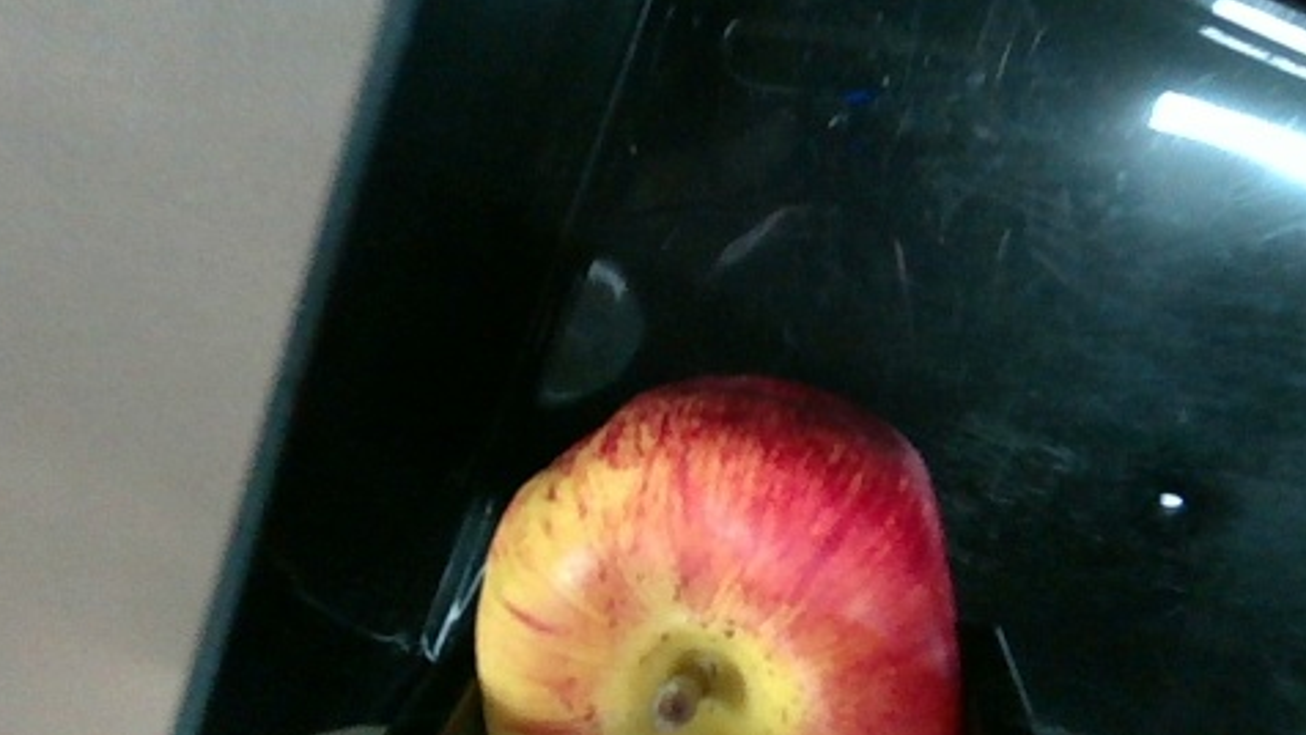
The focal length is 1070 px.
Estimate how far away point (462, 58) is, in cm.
15.1
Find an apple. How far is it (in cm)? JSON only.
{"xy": [714, 629], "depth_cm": 13.0}
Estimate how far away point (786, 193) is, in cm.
23.0
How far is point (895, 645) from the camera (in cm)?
13.0
